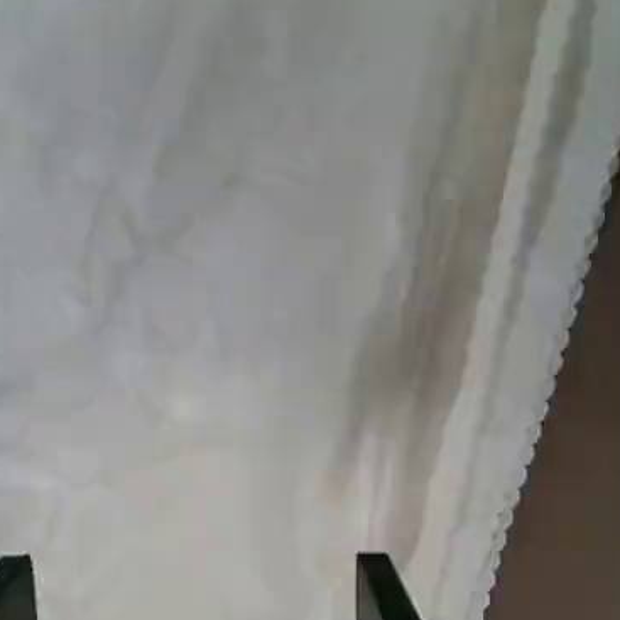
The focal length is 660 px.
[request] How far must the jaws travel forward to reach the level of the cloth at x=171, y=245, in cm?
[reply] 8.8 centimetres
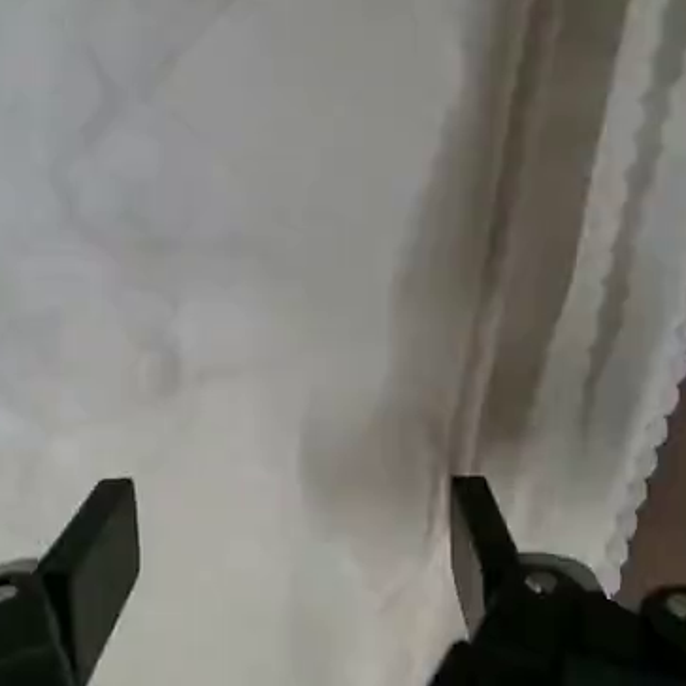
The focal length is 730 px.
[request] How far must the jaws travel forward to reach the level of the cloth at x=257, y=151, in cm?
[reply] 2.6 centimetres
